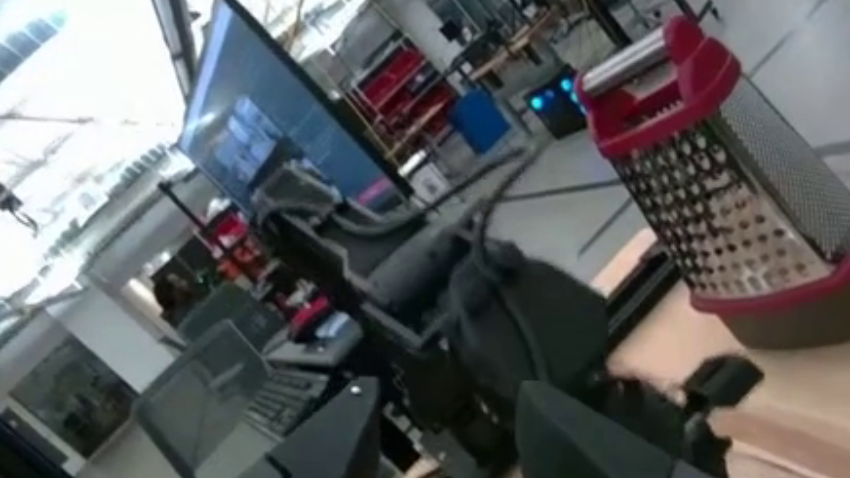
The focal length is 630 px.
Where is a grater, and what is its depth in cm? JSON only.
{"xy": [765, 227], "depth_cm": 50.3}
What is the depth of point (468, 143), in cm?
549.9
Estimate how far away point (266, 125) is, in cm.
119.2
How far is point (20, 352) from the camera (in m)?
4.481
